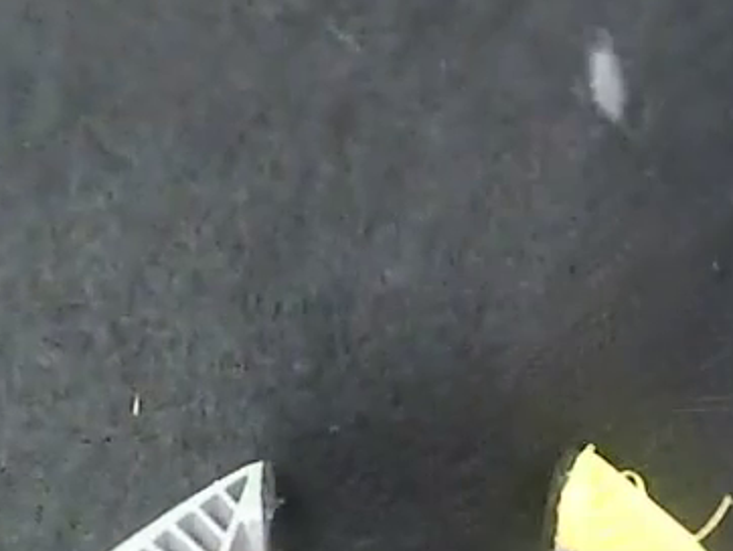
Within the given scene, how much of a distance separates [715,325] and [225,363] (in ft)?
0.266

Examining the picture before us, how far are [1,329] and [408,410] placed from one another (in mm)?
70

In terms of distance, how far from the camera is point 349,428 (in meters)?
0.153

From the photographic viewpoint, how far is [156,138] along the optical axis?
0.152 m

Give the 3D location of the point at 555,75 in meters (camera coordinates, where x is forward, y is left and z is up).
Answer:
(0.149, -0.030, 0.032)

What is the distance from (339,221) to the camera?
0.152 meters

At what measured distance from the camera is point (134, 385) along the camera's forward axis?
155mm

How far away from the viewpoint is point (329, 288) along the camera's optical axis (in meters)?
0.152

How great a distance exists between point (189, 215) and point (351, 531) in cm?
6.0

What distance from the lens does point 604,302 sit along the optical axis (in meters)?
0.149

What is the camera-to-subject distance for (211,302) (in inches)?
6.04

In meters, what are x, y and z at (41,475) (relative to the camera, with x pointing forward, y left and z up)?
(0.156, 0.056, -0.034)

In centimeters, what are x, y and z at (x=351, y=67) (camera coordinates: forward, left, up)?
(15.0, 0.2, 3.3)

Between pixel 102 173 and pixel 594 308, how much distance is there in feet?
0.275

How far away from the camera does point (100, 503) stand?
155mm

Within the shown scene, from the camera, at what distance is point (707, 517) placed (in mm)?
150

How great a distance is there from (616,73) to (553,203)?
0.023 metres
